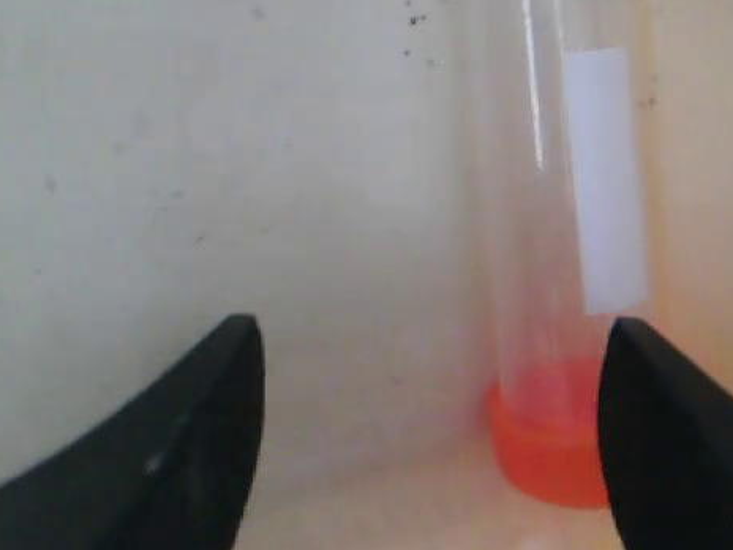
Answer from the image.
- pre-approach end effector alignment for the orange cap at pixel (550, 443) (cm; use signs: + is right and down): 2.0, 2.5
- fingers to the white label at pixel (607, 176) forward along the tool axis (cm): 3.2
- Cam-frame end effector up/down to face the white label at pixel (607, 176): up
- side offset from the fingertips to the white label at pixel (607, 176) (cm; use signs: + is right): 3.1
